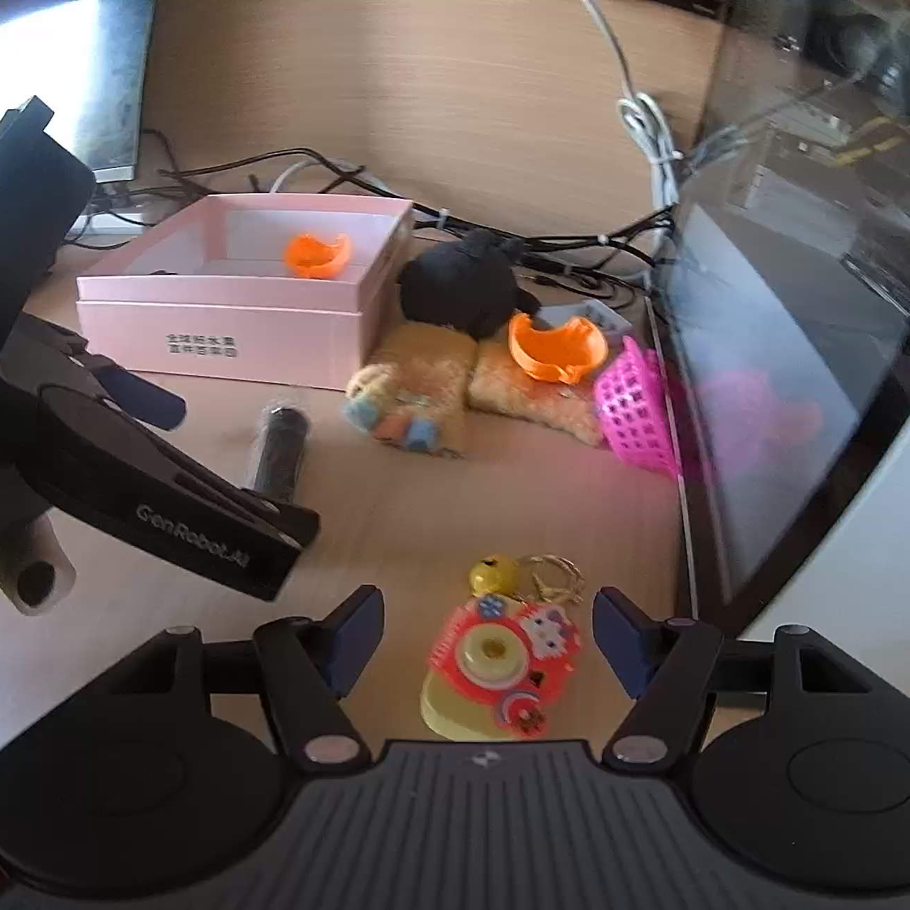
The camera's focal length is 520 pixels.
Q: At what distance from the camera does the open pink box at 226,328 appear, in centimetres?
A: About 26.3 centimetres from the camera.
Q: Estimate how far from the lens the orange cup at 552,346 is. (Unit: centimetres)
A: That's 30.4 centimetres.
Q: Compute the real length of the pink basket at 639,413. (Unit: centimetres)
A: Somewhere around 6.5 centimetres.
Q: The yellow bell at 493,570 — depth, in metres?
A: I'd say 0.202 metres.
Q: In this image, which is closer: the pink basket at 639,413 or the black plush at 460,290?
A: The pink basket is the nearer one.
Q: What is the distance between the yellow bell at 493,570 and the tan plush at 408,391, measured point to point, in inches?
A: Approximately 4.7 inches.
